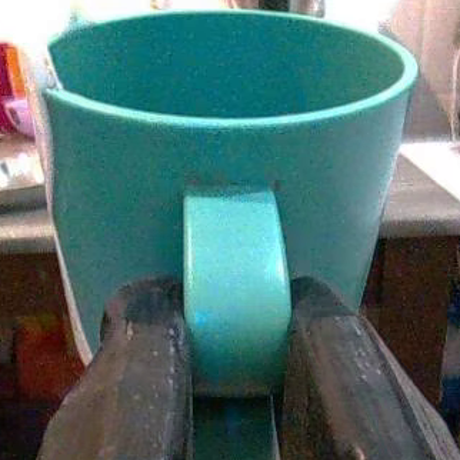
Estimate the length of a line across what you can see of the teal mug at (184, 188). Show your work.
Actual size ≈ 6.5 cm
Edge pixels: (51, 156), (376, 235)
Apparent size = √((376 − 51)² + (235 − 156)²) = 334 px
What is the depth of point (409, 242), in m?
0.504
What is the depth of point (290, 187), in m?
0.091
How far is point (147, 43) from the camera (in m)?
0.141
